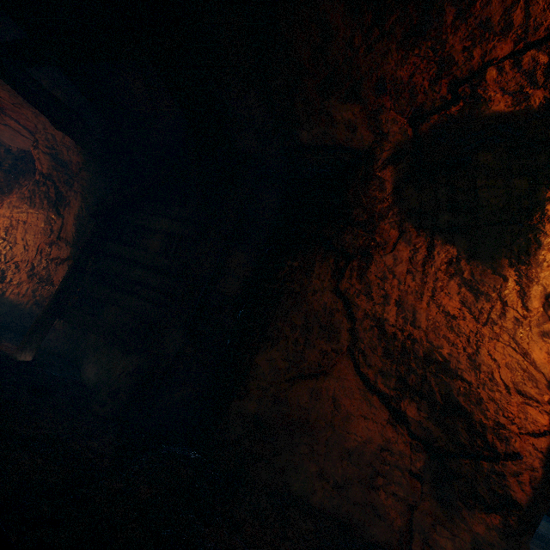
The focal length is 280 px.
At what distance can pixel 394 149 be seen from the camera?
363 centimetres

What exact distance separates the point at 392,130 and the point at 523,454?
3831mm

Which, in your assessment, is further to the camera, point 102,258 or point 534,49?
point 102,258

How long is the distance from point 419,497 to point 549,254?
3.11 metres

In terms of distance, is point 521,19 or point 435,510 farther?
point 435,510

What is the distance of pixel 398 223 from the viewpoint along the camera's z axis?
397cm

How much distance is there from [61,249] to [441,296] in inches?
293

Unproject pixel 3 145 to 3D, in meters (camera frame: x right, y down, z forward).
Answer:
(-8.33, -3.97, 8.45)

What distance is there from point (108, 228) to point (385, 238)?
5266 mm

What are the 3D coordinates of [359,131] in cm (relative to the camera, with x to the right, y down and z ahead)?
(111, -187, 360)

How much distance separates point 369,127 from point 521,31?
4.94 feet

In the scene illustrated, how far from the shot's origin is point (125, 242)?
559 centimetres

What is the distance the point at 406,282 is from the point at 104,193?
6213mm

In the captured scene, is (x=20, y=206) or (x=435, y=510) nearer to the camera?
(x=435, y=510)

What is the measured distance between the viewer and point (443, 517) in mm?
3088

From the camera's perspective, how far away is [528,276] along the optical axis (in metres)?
3.12

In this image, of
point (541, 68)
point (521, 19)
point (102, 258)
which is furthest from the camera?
point (102, 258)

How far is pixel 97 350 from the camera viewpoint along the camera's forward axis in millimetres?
4941

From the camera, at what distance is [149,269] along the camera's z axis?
512 cm

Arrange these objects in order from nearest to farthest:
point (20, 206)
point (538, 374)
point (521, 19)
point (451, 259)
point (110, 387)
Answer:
1. point (521, 19)
2. point (538, 374)
3. point (451, 259)
4. point (110, 387)
5. point (20, 206)

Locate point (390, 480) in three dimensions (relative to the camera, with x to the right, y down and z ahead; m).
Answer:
(1.34, 2.39, 3.20)

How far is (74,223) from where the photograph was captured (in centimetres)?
582

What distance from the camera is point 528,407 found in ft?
9.44
